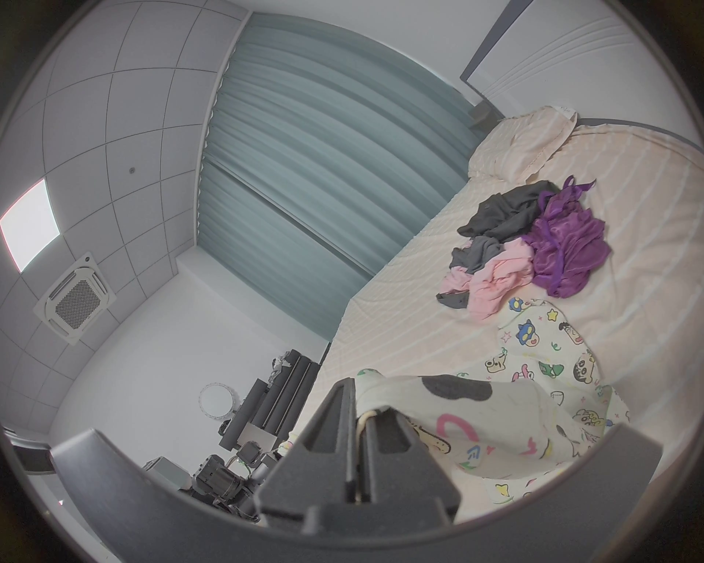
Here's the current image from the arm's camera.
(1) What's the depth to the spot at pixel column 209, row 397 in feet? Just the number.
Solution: 6.4
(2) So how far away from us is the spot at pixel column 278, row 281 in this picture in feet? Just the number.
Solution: 8.3
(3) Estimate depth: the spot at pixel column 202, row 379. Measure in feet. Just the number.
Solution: 6.8
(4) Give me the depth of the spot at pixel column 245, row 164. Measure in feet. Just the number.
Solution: 5.4
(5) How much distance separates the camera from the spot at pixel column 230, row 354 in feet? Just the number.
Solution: 8.1
